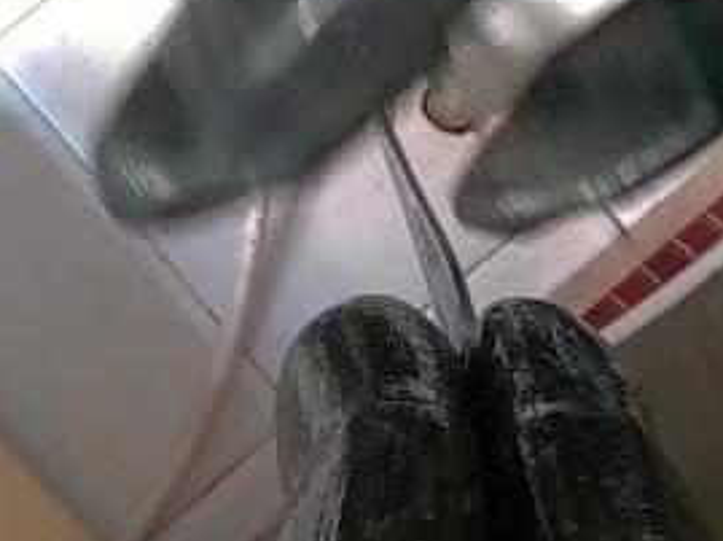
| far object point 530,146 vs point 17,327 | point 17,327 |
| Distance (point 181,399, point 114,353) | 4.0 centimeters |
| range to point 181,399 | 54.1 centimeters |
| true distance point 17,327 to point 17,431 | 5.2 centimeters |
| point 17,431 depth | 53.5 centimeters |
| point 114,353 depth value | 53.9 centimeters |
| camera-to-point 14,275 distance | 53.5 centimeters |
